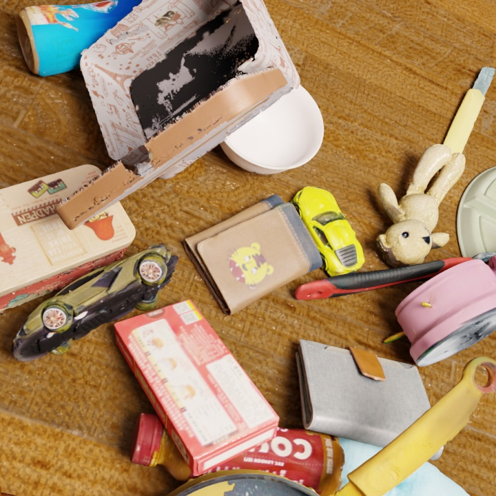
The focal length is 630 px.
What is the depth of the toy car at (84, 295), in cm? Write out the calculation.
Opposite edges: (12, 345), (178, 261)
Actual size ≈ 15.7 cm
Size in the image = √((178 - 12)² + (345 - 261)²) = 186 px
Distance from the camera = focal length · actual size / size in the image = 630 · 15.7 / 186 = 53.2 cm
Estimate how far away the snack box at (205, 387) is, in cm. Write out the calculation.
Opposite edges: (155, 309), (238, 455)
Actual size ≈ 13.8 cm
Size in the image = √((238 - 155)² + (455 - 309)²) = 168 px
Distance from the camera = focal length · actual size / size in the image = 630 · 13.8 / 168 = 51.8 cm
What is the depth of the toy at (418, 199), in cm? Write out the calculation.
Opposite edges: (433, 144), (407, 265)
Actual size ≈ 13.5 cm
Size in the image = √((433 - 407)² + (265 - 144)²) = 124 px
Distance from the camera = focal length · actual size / size in the image = 630 · 13.5 / 124 = 68.6 cm
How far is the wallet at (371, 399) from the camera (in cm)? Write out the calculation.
Opposite edges: (298, 373), (430, 405)
Actual size ≈ 12.5 cm
Size in the image = √((430 - 298)² + (405 - 373)²) = 136 px
Distance from the camera = focal length · actual size / size in the image = 630 · 12.5 / 136 = 57.9 cm
